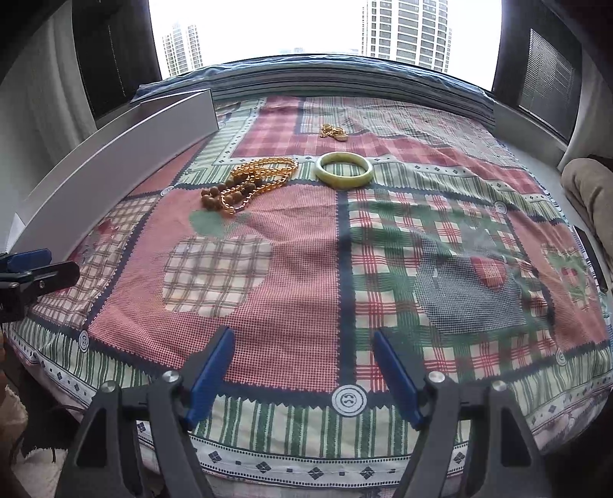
[request] What distance is the spot at pixel <157, 302> from the camera at?
[reply] about 18.4 cm
[request] Does the spot at pixel <492, 301> lie farther from the camera than the spot at pixel <438, 209>?
[reply] no
[request] Depth reading at the cloth @ <306, 268>?
[reply] about 20.0 cm
[request] Tell me the distance from the viewpoint to the spot at pixel <348, 279>.
[reply] about 19.3 cm
